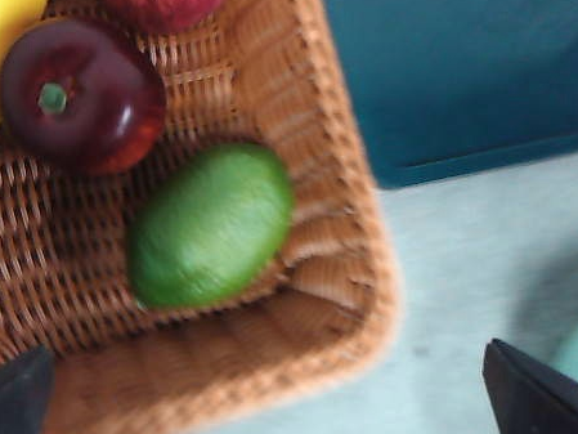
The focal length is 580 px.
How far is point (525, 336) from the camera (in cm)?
32.5
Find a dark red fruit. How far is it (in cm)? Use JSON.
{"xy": [83, 95], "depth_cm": 22.2}
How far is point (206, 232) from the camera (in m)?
0.236
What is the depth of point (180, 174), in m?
0.248
